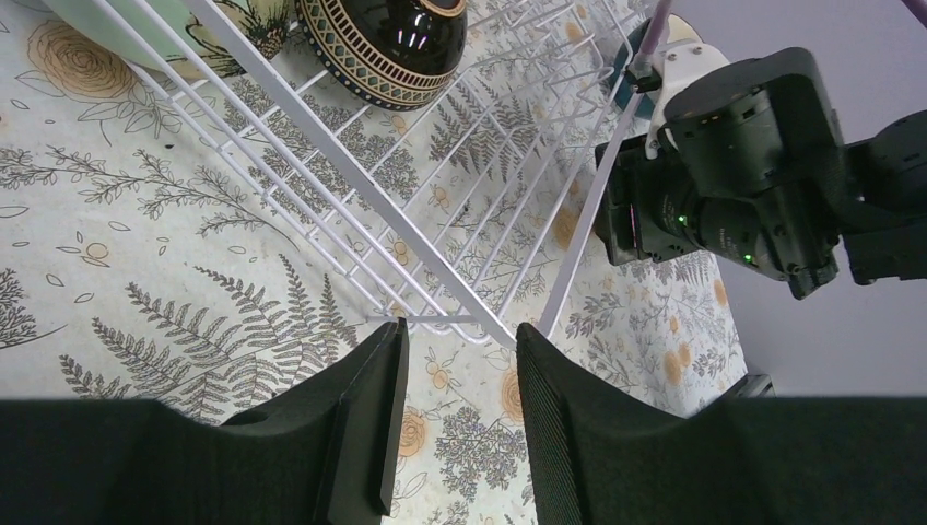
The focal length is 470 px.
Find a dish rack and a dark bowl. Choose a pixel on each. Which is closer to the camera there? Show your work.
Dish rack: at (532, 150), depth ≈ 43.8 cm
Dark bowl: at (387, 43), depth ≈ 26.3 cm
Compare the depths: 26.3 < 43.8
Closer: dark bowl
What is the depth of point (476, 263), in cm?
36.3
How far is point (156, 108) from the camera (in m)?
0.234
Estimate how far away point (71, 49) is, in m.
0.216
